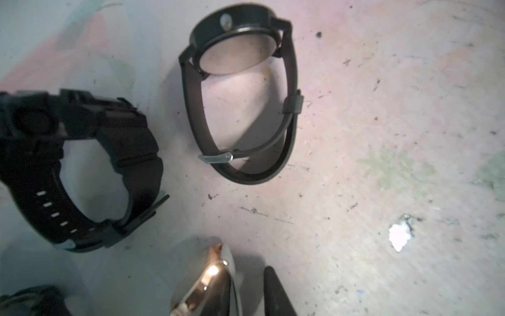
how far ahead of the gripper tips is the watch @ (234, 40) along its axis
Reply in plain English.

The axial distance from the jaws to the watch @ (234, 40) is 1.6 cm.

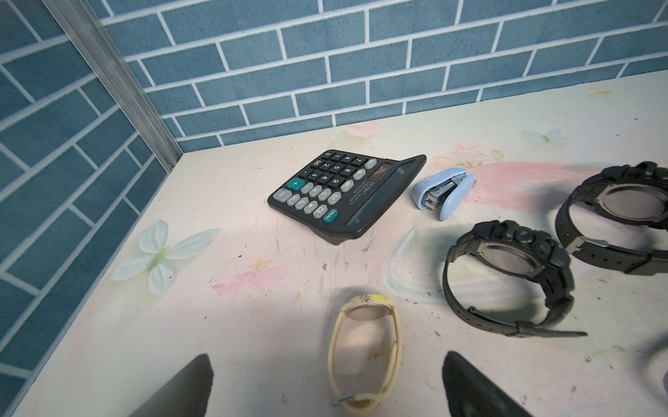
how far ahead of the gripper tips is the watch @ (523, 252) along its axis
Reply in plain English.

The axial distance from the jaws to the watch @ (523, 252) is 6.7 cm.

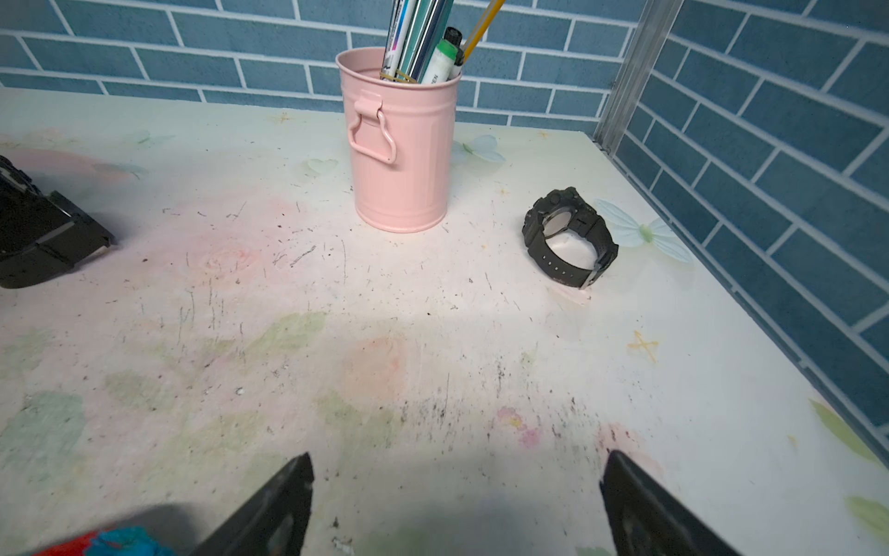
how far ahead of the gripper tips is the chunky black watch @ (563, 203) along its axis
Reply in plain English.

The axial distance from the jaws to the chunky black watch @ (563, 203) is 21.9 cm.

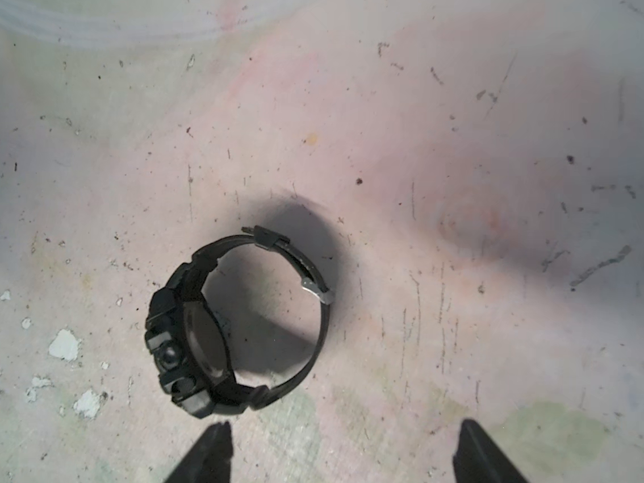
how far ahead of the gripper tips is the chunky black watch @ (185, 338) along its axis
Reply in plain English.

The axial distance from the jaws to the chunky black watch @ (185, 338) is 6.1 cm.

